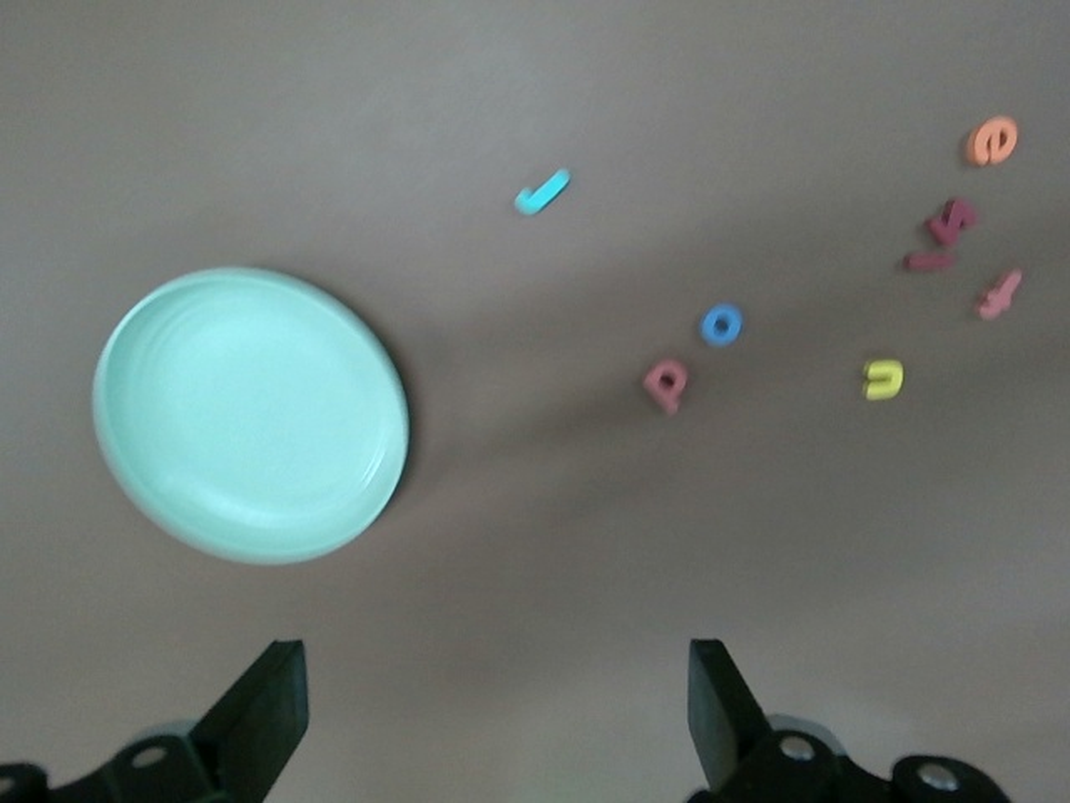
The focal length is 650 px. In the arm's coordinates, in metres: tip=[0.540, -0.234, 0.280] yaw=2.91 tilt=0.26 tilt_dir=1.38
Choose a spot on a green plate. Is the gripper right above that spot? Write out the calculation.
Green plate: at (251, 414)
Going straight down, the gripper lands at: (518, 356)
Error right in the image ≈ -0.180 m
Error up in the image ≈ -0.034 m
Image right, in the arm's axes = (cos(yaw), sin(yaw)) = (cos(2.91), sin(2.91)) = (-0.973, 0.230)
Image up, in the arm's axes = (-sin(yaw), cos(yaw)) = (-0.230, -0.973)
Move = error right * image right + error up * image up = -0.180 * (-0.973, 0.230) + (-0.034) * (-0.230, -0.973) = (0.183, -0.008) m
Target = tip + move = (0.540, -0.234) + (0.183, -0.008) = (0.723, -0.242) m
Length of the move = sqrt(0.183^2 + (-0.008)^2) = 0.183 m
Lined up (within 0.02 m)? 0.183 >= 0.02, so no
